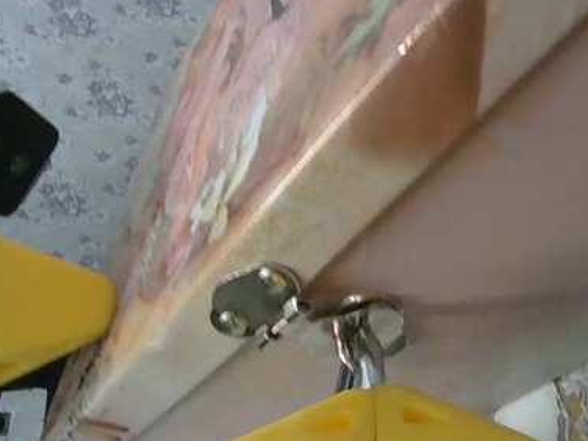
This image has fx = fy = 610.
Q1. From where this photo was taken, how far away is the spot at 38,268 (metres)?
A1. 0.17 m.

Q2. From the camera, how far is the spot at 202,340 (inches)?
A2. 5 in.

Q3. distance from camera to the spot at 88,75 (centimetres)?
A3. 63 cm.

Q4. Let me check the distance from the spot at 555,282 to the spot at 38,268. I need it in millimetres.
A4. 130 mm.

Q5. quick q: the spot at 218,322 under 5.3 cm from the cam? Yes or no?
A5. No.

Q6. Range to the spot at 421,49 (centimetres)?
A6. 7 cm.

